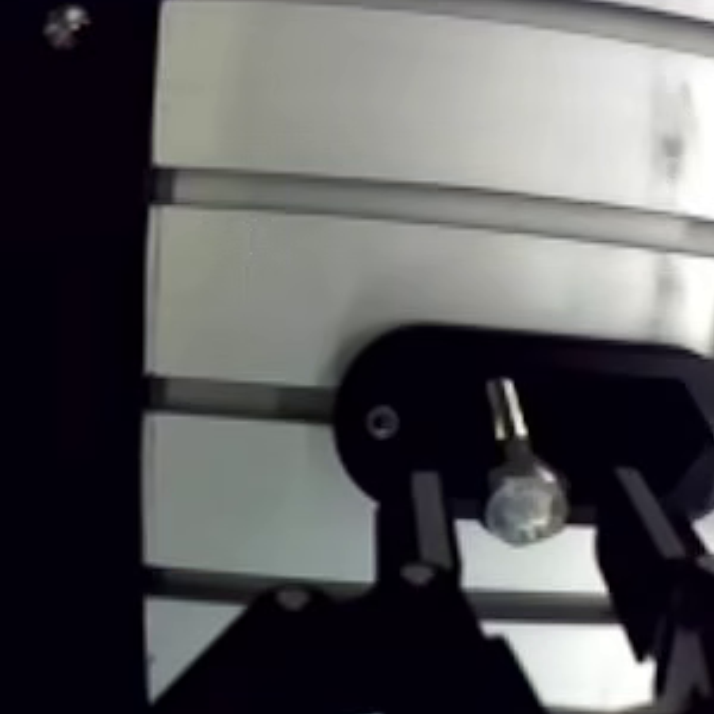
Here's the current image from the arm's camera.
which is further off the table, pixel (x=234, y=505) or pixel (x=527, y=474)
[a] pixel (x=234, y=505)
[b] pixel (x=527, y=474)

b

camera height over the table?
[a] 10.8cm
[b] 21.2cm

b

